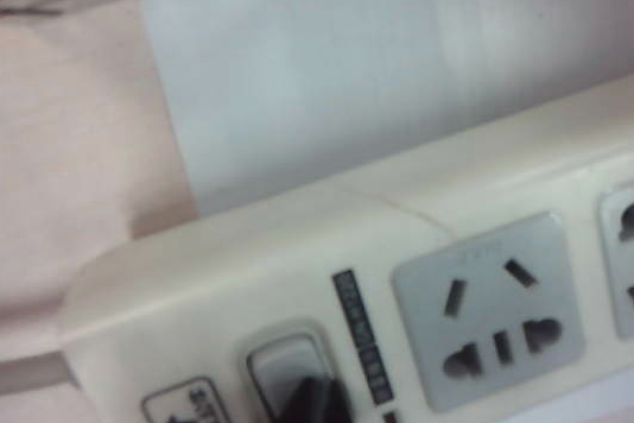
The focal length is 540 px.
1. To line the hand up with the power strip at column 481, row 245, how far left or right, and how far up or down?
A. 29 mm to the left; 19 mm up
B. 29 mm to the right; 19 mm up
B. 29 mm to the right; 19 mm up
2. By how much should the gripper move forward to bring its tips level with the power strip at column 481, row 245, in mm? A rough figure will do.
17 mm
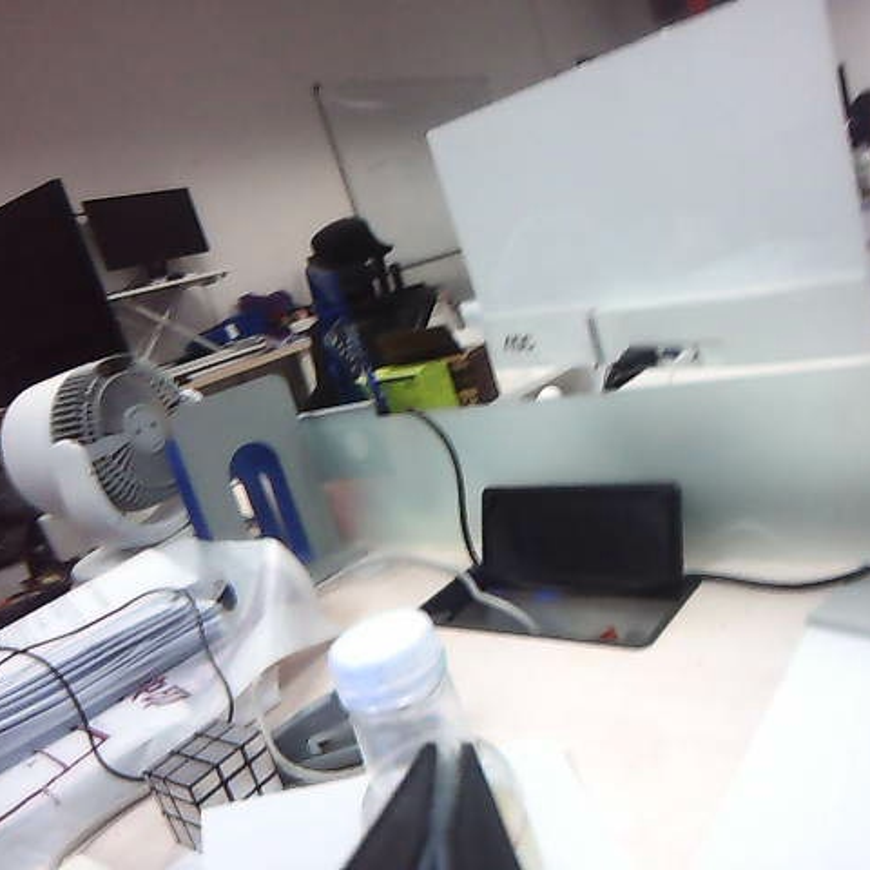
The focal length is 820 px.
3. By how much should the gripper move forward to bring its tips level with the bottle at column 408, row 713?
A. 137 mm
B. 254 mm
A. 137 mm
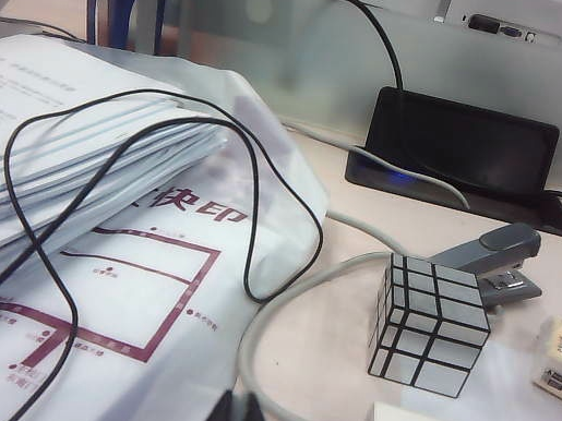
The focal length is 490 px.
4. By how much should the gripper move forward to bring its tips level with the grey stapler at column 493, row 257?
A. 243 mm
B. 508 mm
A. 243 mm
